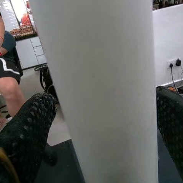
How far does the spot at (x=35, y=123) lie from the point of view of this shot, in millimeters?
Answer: 71 millimeters
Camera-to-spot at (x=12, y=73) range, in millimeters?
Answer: 917 millimeters
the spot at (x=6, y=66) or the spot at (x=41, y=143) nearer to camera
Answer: the spot at (x=41, y=143)
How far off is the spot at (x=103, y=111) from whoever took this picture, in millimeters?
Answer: 62 millimeters
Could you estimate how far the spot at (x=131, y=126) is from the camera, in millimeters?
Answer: 65 millimeters
